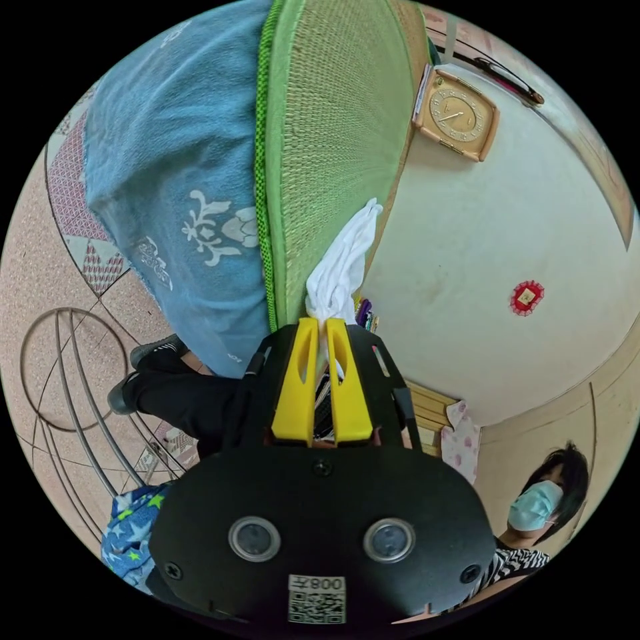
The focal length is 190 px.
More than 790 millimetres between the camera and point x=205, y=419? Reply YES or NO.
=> NO.
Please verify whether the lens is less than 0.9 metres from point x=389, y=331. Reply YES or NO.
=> NO.
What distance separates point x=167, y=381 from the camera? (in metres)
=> It's roughly 0.364 metres from the lens.
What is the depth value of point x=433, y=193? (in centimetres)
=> Point x=433, y=193 sits about 73.8 centimetres away.
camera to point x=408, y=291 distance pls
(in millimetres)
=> The depth is 1252 millimetres.
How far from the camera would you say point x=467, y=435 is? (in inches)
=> About 62.9 inches from the camera.
